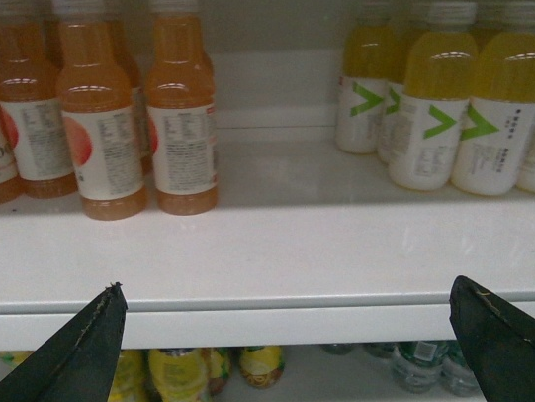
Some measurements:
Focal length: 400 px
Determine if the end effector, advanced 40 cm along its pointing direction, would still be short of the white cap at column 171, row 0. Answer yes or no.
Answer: no
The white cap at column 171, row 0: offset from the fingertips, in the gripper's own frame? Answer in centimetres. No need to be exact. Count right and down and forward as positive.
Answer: (-7, -6, 29)
